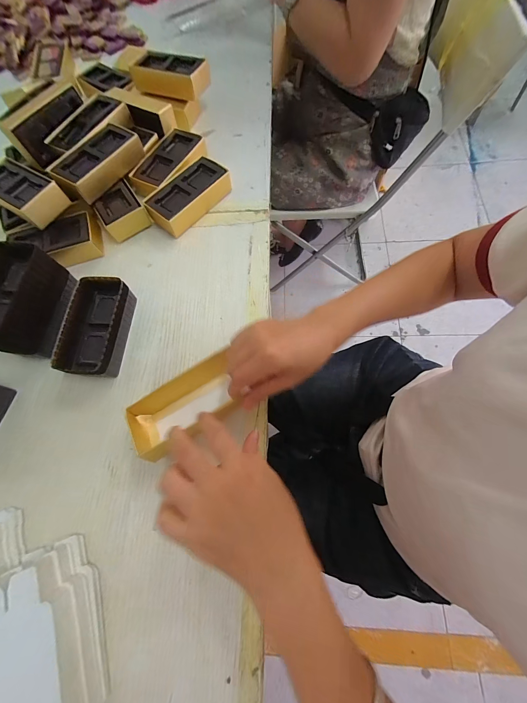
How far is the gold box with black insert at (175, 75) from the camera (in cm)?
43.6
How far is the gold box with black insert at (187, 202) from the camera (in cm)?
38.7
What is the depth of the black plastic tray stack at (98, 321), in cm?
32.6
